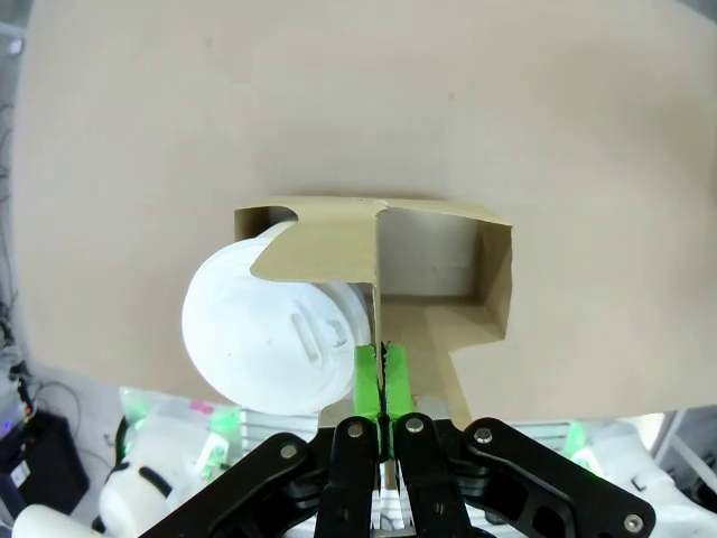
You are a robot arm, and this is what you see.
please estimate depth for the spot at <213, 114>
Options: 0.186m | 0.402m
0.402m
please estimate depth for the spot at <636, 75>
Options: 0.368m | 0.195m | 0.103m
0.368m
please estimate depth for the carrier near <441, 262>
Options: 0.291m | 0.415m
0.415m
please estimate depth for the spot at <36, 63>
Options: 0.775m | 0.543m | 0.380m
0.380m
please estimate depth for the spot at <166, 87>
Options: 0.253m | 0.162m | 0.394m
0.394m
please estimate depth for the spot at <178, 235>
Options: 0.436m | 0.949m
0.436m
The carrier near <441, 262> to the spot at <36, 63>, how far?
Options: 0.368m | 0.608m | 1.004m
0.608m
